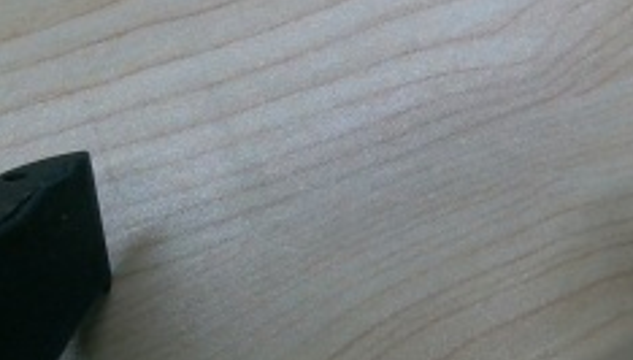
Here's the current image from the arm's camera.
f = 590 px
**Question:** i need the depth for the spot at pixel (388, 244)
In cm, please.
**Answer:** 10.3 centimetres

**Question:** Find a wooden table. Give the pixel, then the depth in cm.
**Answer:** (344, 136), 11.1 centimetres

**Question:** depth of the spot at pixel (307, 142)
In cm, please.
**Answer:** 11.1 centimetres

